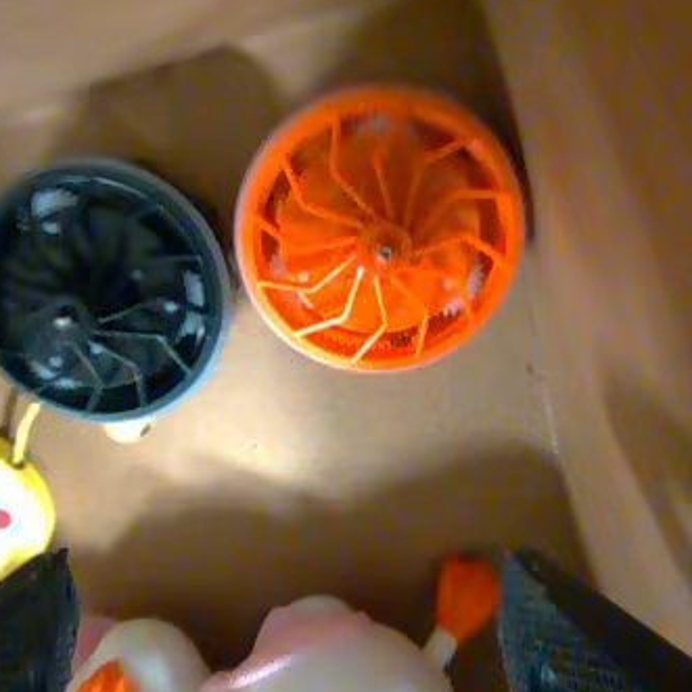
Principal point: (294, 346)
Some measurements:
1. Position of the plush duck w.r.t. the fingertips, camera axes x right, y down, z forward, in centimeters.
(1.0, 3.9, 5.8)
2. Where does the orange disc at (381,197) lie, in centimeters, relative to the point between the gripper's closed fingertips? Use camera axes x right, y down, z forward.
(1.7, -6.2, 3.3)
